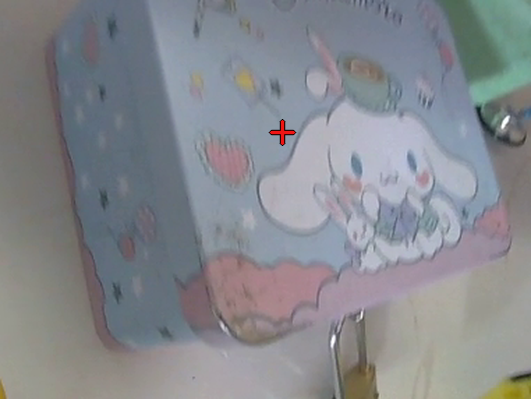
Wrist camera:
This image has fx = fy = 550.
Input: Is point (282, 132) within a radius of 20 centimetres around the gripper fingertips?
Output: Yes
